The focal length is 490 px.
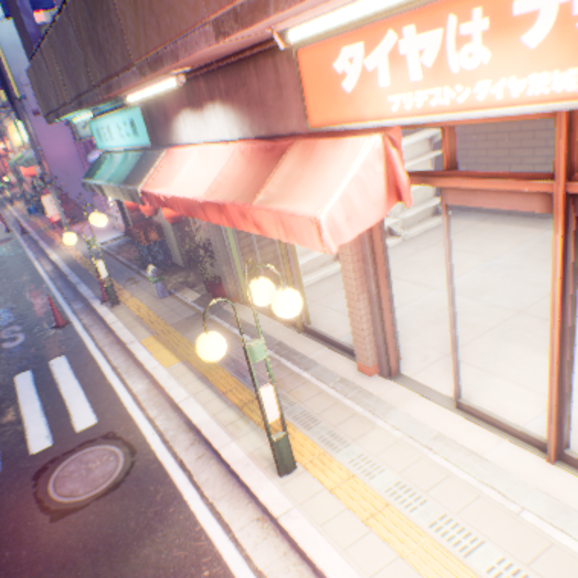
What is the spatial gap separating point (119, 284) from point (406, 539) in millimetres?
10371

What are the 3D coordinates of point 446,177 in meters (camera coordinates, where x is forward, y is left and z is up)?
(4.69, -1.38, 0.98)

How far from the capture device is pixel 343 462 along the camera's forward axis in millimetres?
5290

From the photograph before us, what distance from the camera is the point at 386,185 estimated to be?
4.54m

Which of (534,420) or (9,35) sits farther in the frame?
(9,35)

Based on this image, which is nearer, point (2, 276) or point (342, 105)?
point (342, 105)

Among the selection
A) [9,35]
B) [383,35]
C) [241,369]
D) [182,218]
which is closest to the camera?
[383,35]

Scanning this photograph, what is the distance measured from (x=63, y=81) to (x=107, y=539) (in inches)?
300

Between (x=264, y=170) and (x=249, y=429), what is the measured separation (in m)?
3.17

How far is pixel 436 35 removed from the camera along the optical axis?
3539 mm

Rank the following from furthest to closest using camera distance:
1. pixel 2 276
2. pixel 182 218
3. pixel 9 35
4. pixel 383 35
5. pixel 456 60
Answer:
pixel 9 35, pixel 2 276, pixel 182 218, pixel 383 35, pixel 456 60

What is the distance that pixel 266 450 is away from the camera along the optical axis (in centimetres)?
567

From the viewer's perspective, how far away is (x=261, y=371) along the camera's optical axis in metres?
7.33

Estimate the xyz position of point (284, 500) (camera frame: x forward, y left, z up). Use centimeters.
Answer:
(492, 6, -220)

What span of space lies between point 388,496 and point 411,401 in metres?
1.52

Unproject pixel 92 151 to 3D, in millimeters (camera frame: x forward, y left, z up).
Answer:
(22540, 9350, 6426)

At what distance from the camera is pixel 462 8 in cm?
333

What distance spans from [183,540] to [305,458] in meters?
1.59

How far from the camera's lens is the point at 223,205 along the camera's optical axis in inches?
224

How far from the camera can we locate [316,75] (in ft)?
15.3

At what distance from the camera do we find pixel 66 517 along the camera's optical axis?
5.47 m

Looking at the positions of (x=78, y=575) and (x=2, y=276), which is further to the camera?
(x=2, y=276)

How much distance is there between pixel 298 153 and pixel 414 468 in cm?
344
